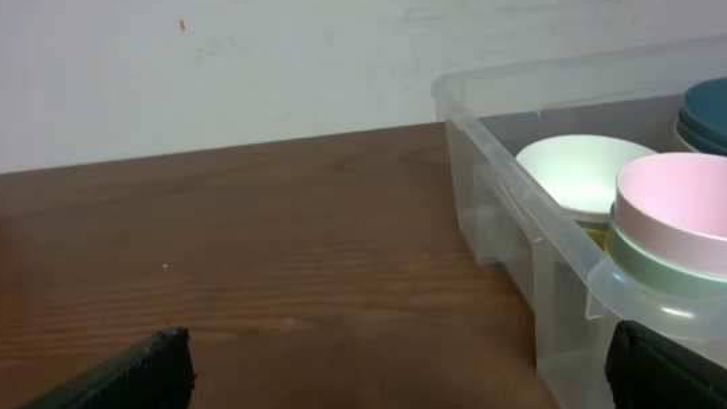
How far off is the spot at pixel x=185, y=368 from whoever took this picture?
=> 9.8 centimeters
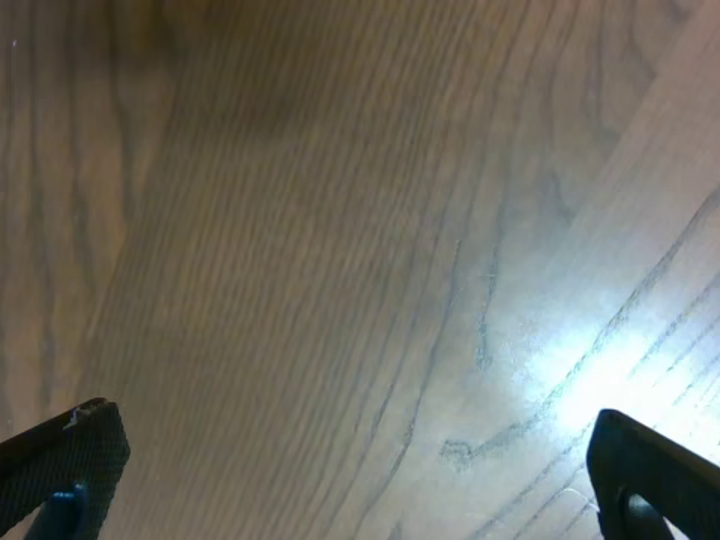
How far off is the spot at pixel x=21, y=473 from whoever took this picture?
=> 6.7 centimeters
